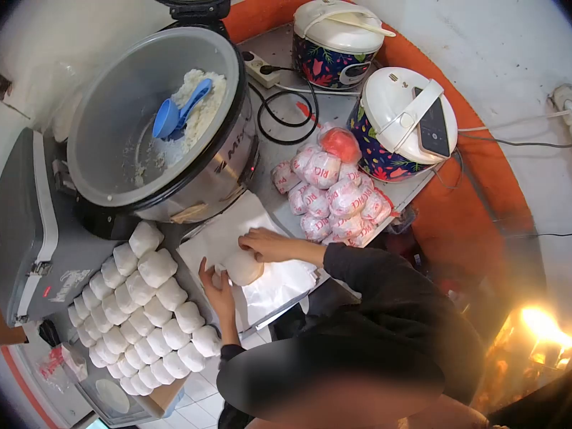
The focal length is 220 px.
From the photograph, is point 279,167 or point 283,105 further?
point 283,105

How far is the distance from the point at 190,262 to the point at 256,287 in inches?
7.26

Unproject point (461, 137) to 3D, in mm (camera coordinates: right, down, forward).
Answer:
(609, -264, 549)

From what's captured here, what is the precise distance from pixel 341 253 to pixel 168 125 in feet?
1.55

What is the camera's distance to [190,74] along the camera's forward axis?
381 mm

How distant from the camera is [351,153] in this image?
18.26 inches

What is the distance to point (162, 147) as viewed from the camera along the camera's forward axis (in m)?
0.47

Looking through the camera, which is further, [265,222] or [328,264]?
[265,222]

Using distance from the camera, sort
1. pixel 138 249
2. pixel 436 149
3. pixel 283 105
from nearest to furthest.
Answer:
pixel 436 149, pixel 138 249, pixel 283 105

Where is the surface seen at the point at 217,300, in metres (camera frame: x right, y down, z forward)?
(-0.159, 0.199, 0.464)

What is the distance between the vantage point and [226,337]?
1.409 ft

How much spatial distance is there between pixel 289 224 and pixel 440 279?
1256 mm

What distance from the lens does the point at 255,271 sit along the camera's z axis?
1.701ft

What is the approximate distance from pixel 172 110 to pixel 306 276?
19.87 inches

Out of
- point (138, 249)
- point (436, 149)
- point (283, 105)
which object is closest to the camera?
point (436, 149)

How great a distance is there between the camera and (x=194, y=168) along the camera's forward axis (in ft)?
0.88

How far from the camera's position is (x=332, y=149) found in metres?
0.47

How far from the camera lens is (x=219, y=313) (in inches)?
17.95

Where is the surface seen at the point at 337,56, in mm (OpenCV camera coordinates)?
(130, -403, 445)

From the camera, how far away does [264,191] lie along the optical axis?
0.58 m

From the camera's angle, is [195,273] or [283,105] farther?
[283,105]

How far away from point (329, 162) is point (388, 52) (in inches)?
22.11

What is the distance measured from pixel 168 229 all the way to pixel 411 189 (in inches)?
28.19
